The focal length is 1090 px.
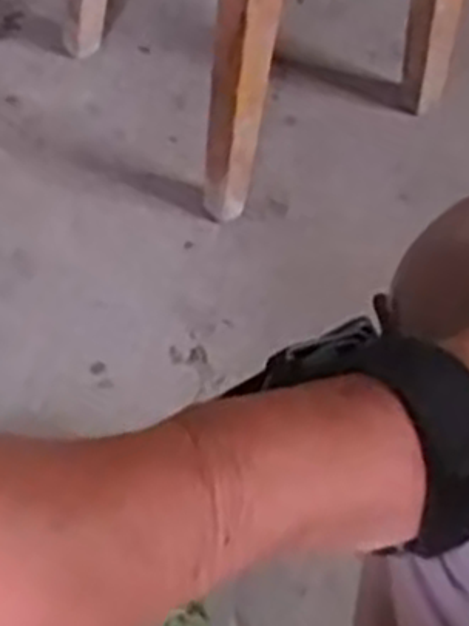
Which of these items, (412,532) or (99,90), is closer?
(412,532)

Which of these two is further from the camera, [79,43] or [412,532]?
[79,43]

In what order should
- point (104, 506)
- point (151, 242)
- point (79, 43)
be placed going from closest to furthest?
point (104, 506)
point (151, 242)
point (79, 43)

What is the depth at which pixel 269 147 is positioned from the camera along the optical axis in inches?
36.89

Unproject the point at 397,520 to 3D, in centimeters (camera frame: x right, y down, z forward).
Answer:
(4.4, 5.6, 31.3)

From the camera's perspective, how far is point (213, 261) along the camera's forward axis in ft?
2.85

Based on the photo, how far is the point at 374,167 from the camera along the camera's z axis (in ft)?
3.04

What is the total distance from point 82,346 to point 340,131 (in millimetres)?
305

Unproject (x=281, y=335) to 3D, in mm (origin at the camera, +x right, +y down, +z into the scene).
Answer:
(35, 16, 844)

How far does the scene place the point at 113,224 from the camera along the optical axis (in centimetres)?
88.0

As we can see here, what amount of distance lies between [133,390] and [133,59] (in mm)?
344

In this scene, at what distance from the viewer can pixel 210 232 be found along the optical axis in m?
0.88

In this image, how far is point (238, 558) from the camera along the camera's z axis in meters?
0.29

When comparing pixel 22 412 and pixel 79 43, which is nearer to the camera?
pixel 22 412

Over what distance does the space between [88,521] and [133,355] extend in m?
0.55

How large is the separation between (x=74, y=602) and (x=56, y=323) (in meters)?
0.57

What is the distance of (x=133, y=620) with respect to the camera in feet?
0.89

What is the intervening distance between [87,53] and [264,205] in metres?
0.23

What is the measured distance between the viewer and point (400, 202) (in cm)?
91.4

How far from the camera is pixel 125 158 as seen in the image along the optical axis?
3.015 ft

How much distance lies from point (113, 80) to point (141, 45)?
62mm

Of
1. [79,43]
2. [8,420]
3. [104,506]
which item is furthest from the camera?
[79,43]

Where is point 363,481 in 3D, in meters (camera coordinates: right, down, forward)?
(0.033, 0.044, 0.297)
